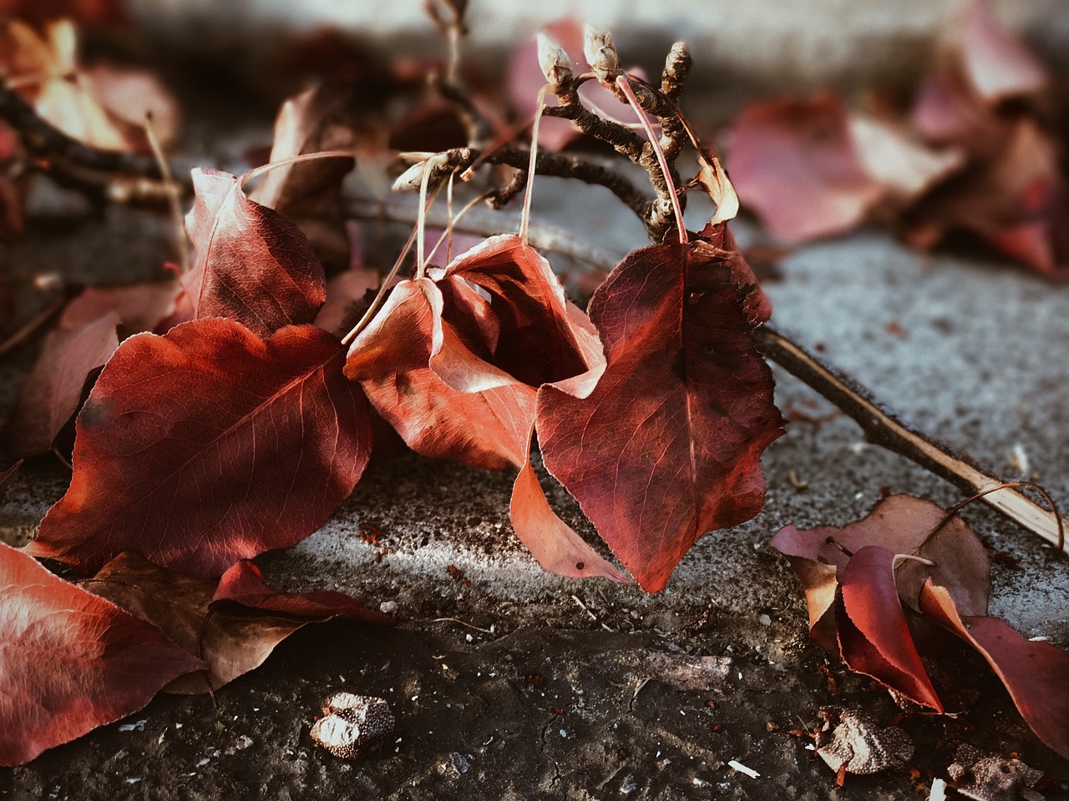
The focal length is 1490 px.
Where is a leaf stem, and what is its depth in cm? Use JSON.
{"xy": [530, 168], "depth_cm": 30.7}
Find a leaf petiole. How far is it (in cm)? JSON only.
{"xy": [659, 152], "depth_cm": 29.9}
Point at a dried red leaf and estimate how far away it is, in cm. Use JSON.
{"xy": [666, 410], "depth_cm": 30.6}
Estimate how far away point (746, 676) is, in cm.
32.3
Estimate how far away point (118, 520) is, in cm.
31.9
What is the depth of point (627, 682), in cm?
32.1
